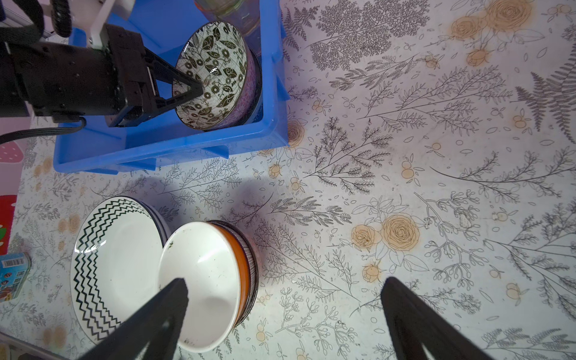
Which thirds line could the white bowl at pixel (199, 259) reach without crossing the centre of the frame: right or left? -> left
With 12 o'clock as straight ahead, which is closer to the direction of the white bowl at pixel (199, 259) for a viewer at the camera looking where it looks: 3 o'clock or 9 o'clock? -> 9 o'clock
